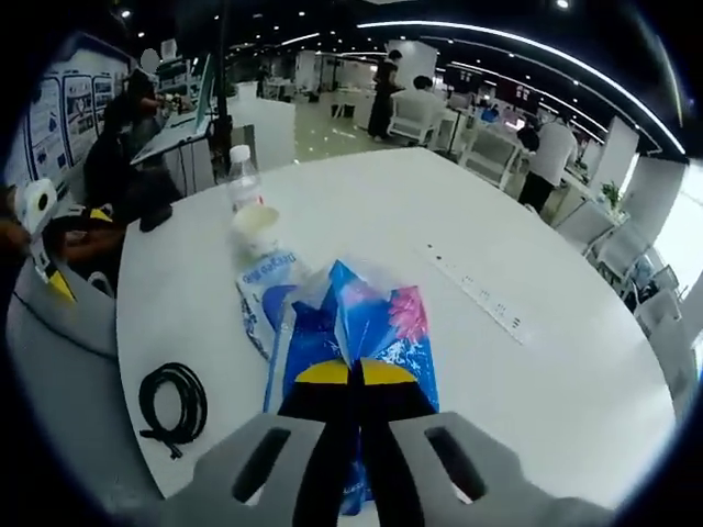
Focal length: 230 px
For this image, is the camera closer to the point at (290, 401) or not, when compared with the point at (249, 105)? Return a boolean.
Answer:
true
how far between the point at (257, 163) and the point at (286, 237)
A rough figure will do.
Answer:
~184 centimetres
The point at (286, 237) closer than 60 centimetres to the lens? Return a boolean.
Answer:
true
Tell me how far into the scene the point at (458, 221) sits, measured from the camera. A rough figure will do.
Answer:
~54 centimetres
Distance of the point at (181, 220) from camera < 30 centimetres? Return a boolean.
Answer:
false
